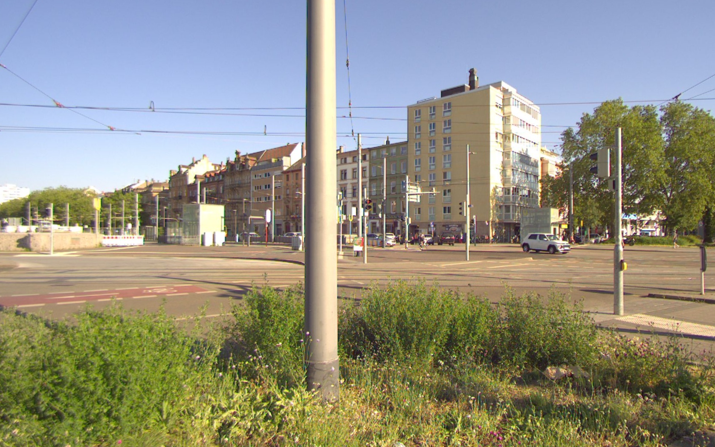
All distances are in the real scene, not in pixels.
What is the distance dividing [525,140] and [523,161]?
360 centimetres

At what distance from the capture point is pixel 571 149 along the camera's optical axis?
204 feet

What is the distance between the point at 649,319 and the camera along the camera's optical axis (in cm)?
712

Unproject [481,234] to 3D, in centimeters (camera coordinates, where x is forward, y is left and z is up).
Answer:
(6159, -1852, -155)

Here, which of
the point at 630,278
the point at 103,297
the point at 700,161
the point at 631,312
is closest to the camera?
the point at 631,312

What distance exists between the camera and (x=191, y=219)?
44.5 m

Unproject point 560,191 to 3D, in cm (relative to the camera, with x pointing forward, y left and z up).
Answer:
(6010, -2978, 455)

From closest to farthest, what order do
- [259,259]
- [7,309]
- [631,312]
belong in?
[631,312], [7,309], [259,259]

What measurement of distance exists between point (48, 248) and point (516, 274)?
104 ft

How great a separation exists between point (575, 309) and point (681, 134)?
6183 centimetres

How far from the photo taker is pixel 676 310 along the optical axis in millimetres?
7903

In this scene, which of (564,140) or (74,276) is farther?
(564,140)

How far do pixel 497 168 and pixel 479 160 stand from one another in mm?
3958

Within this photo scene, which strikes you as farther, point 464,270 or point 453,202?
point 453,202

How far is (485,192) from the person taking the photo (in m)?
62.2

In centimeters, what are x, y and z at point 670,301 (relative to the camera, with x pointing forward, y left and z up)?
(872, -679, -163)

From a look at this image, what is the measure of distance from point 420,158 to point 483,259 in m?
51.2

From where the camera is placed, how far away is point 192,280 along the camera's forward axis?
12884 mm

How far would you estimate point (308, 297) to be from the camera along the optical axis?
382 inches

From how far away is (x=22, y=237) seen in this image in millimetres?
33371

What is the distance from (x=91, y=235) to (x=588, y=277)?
137 ft

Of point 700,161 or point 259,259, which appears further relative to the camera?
point 700,161

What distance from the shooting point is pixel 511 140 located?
65.3 meters
